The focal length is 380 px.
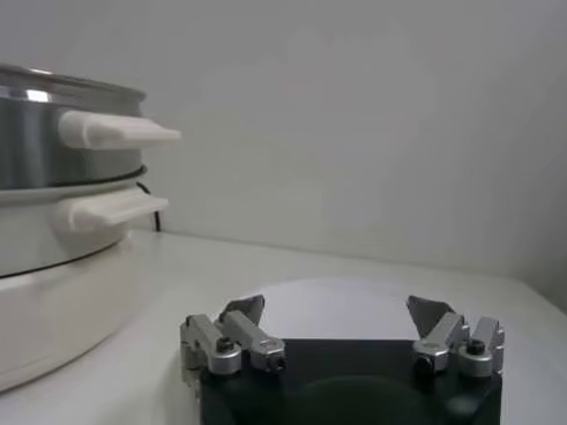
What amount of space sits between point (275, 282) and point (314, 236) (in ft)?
0.51

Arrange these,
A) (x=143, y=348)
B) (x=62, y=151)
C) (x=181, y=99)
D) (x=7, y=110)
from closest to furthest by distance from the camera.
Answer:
(x=7, y=110) < (x=62, y=151) < (x=143, y=348) < (x=181, y=99)

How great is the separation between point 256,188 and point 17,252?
0.41m

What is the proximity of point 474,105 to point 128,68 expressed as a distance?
56.0 centimetres

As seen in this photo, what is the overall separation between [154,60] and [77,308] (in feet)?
1.50

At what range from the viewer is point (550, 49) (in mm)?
534

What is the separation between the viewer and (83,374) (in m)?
0.31

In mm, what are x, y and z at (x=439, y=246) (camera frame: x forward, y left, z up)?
(627, -269, -59)

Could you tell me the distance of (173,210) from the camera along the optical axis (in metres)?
0.68

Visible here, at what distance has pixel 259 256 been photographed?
2.018ft

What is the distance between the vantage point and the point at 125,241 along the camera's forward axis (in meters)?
0.37

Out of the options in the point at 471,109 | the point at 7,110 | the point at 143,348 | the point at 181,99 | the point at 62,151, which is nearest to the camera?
the point at 7,110

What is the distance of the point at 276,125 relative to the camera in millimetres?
621

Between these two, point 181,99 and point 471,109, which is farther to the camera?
point 181,99

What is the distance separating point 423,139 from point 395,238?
0.17 meters

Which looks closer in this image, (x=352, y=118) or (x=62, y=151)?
(x=62, y=151)

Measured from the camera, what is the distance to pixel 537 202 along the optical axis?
1.932ft

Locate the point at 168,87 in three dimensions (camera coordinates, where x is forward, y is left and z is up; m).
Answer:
(0.637, 0.187, 0.205)

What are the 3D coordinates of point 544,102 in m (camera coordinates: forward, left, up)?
(0.552, -0.408, 0.173)

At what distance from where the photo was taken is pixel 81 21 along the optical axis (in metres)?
0.64

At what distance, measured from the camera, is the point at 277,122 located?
24.41 inches

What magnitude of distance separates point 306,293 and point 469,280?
30.8 centimetres
